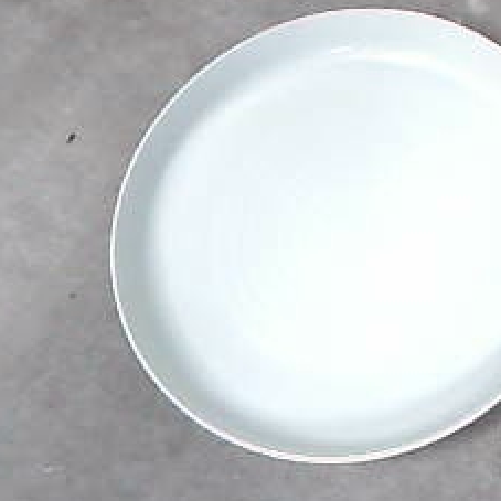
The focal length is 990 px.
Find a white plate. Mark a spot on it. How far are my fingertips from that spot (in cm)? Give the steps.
Where the fingertips would meet: at (250, 432), depth ~ 12.3 cm
White plate: at (352, 230), depth ~ 39.0 cm
Ahead = object depth - fingertip depth = 39.0 - 12.3 = 26.7 cm
Right of the fingertips ~ 4.2 cm
Down from the fingertips ~ -1.5 cm
Total distance = sqrt(ahead**2 + right**2 + down**2) = sqrt(26.7**2 + 4.2**2 + (-1.5)**2) = 27.1 cm
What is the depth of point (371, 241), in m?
0.386
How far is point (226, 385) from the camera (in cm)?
37.9
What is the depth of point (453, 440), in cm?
35.1
